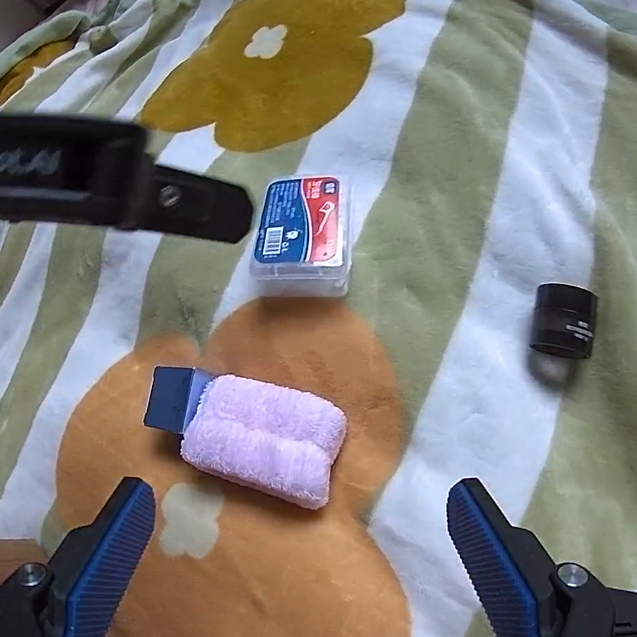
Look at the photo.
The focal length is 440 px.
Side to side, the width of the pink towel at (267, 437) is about 50mm.
